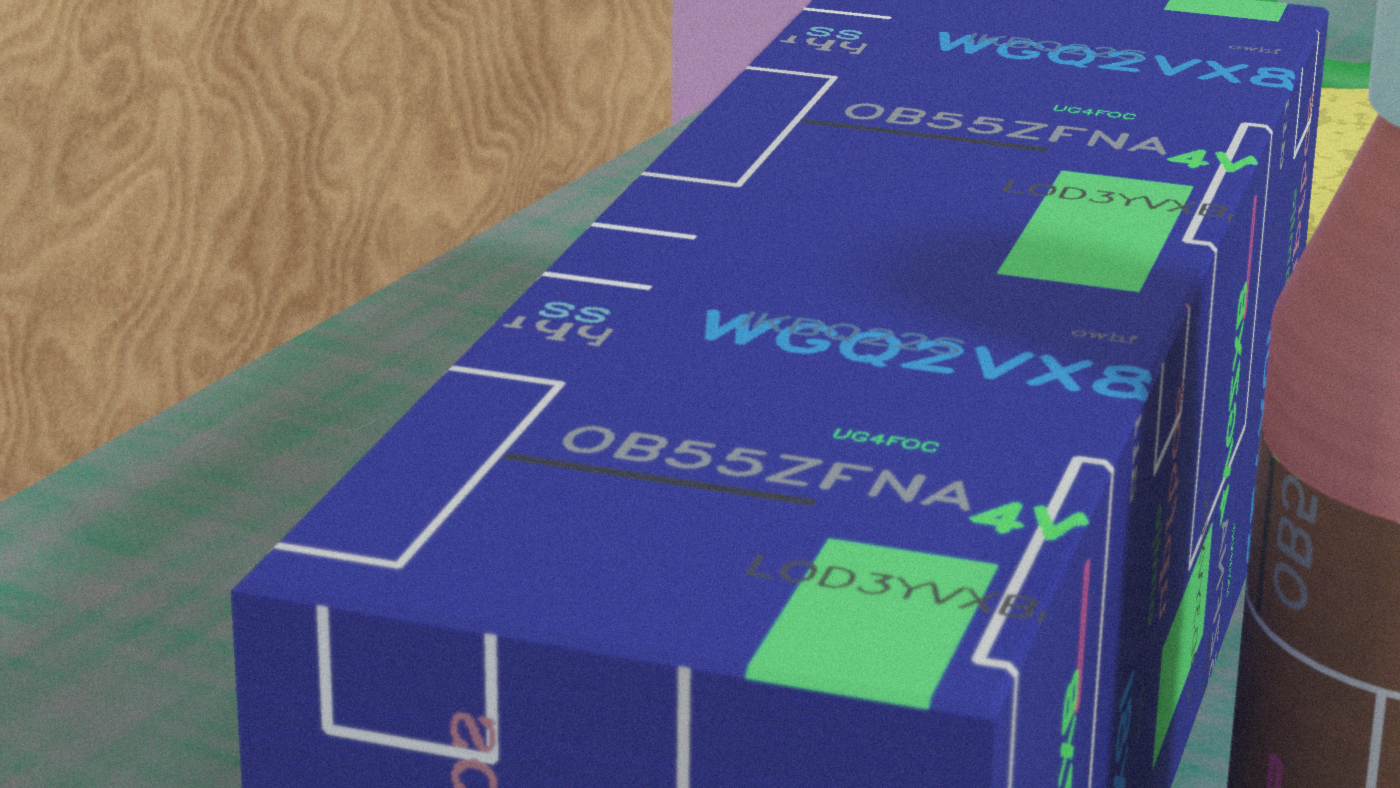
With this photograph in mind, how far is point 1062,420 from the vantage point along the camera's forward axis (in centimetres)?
32.3

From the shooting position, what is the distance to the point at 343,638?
0.287 meters

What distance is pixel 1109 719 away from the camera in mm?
337

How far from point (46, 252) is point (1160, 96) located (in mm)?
330

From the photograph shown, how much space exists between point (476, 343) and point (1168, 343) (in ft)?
0.247

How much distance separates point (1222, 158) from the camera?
1.298 feet

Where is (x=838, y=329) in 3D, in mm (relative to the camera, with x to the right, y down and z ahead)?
(15, -7, 344)

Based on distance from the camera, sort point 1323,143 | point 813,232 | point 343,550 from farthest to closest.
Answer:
point 1323,143 → point 813,232 → point 343,550

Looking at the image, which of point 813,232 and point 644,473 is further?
point 813,232

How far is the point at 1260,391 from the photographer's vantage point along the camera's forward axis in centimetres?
43.7

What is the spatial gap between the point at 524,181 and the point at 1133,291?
1.645 ft

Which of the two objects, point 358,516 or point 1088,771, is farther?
point 1088,771

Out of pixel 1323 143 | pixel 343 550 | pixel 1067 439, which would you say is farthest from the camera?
pixel 1323 143

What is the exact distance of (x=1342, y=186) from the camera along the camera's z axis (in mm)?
316

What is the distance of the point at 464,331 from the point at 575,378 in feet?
0.665

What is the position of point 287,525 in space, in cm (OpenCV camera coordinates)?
(-6.1, 1.9, 46.6)

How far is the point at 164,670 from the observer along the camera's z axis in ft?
1.396

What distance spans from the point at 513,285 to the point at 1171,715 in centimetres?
19.5

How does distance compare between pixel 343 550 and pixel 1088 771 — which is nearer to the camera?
pixel 343 550

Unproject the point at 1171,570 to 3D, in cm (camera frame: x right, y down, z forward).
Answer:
(5.5, 2.1, 37.0)

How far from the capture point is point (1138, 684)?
1.167 ft

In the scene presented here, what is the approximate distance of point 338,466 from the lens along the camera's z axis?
48.4cm

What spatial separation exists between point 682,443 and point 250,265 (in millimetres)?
441
